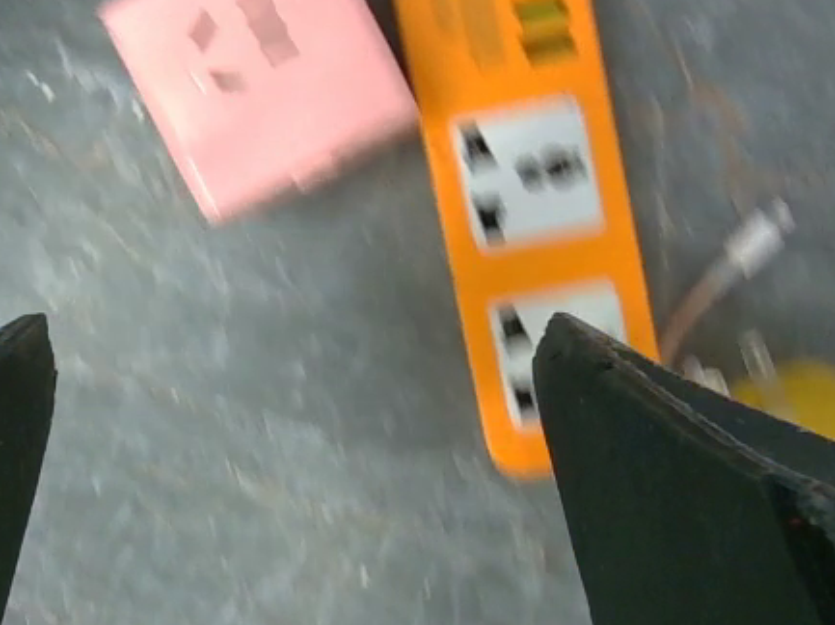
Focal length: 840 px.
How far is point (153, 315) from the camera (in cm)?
27.0
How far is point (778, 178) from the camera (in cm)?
24.0
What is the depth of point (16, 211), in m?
0.275
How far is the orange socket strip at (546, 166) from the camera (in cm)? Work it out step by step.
True size ≈ 4.8 cm
Edges: (436, 188), (617, 152)
Size in the image = sqrt((617 - 436)^2 + (188 - 152)^2) = 185 px
Depth = focal length * true size / size in the image = 840 * 4.8 / 185 = 21.8 cm
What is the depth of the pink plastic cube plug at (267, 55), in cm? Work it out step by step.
True size ≈ 5.8 cm
Edges: (153, 115), (365, 5)
Size in the image = sqrt((365 - 153)^2 + (115 - 5)^2) = 239 px
Depth = focal length * true size / size in the image = 840 * 5.8 / 239 = 20.4 cm
